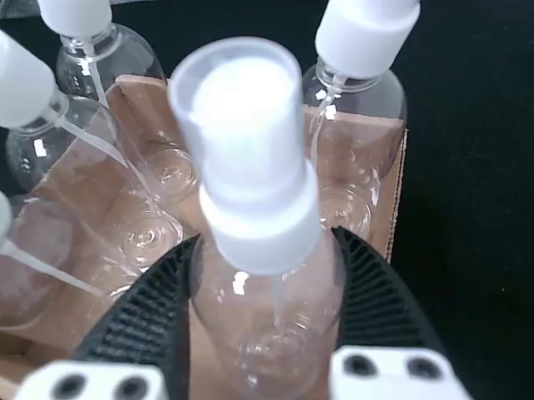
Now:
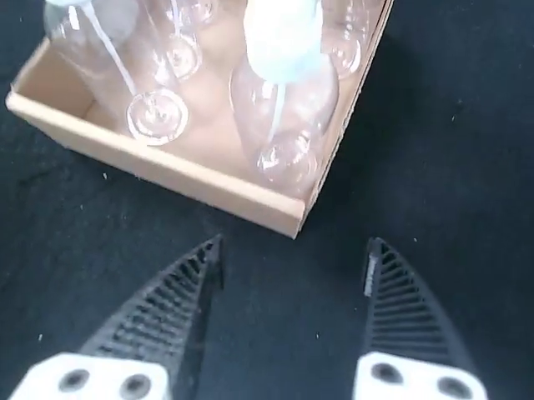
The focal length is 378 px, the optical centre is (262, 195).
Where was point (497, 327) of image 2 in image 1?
out of view
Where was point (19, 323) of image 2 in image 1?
out of view
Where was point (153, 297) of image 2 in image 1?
on the gripper
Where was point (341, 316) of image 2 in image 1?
out of view
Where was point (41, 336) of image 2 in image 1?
out of view
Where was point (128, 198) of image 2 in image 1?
out of view
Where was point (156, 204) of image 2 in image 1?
out of view
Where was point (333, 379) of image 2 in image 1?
out of view
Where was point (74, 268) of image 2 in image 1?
out of view
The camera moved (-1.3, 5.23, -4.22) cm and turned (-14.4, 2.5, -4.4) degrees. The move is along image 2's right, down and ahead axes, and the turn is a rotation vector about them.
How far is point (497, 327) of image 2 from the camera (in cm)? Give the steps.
In image 1: out of view, so can't triangulate
Depth ≈ 18.1 cm
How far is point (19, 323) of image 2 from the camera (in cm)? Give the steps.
In image 1: out of view, so can't triangulate
Depth ≈ 19.9 cm
